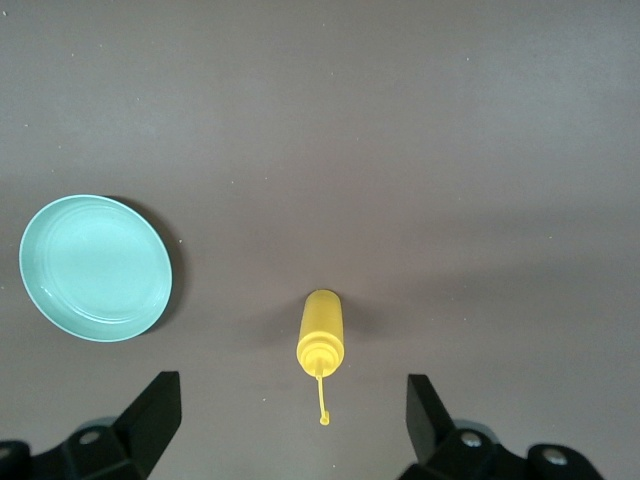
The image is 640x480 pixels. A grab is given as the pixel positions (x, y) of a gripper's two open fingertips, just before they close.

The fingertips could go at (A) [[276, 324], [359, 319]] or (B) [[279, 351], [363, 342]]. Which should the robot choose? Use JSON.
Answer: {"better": "B", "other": "slips"}

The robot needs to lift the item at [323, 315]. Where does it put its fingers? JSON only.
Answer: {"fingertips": [[288, 344], [354, 349]]}

